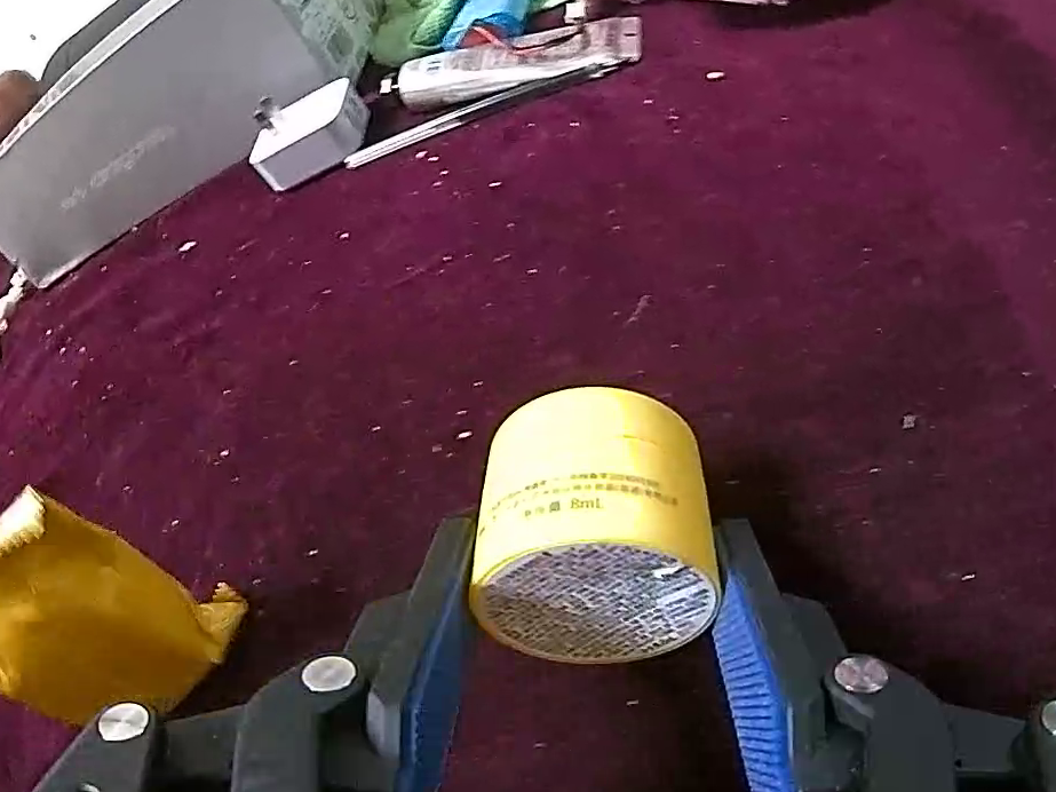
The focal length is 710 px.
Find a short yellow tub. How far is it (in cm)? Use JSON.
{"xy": [592, 519], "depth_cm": 9.8}
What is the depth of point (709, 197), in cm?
19.0
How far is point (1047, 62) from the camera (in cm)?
16.1
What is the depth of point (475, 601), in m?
0.10
